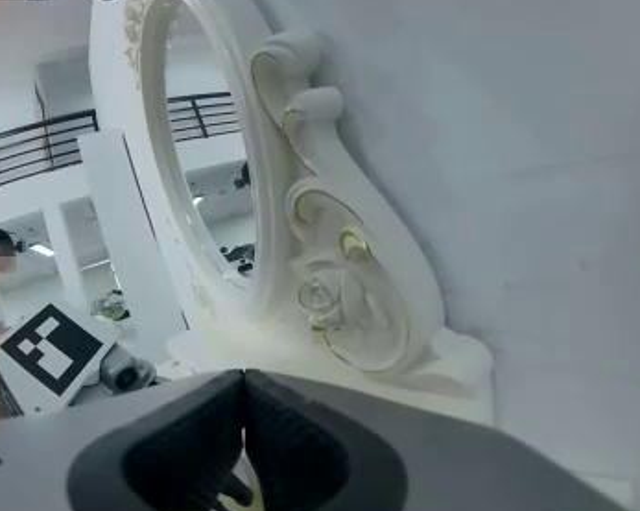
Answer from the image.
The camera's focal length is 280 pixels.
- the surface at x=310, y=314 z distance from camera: 27 cm
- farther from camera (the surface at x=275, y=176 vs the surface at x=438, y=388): The surface at x=275, y=176
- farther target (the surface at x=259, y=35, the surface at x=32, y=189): The surface at x=32, y=189
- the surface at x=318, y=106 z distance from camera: 21 cm
